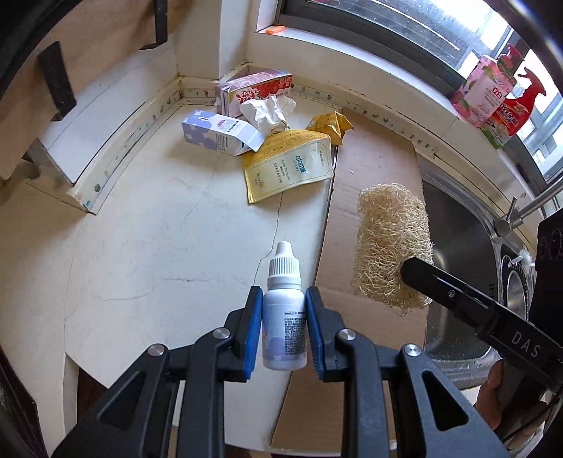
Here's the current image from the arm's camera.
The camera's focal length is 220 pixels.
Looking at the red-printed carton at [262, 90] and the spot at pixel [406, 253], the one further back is the red-printed carton at [262, 90].
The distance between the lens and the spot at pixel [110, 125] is 20 cm.
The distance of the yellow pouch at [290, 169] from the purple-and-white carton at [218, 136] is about 10 cm.
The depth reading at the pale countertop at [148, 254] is 21 cm.
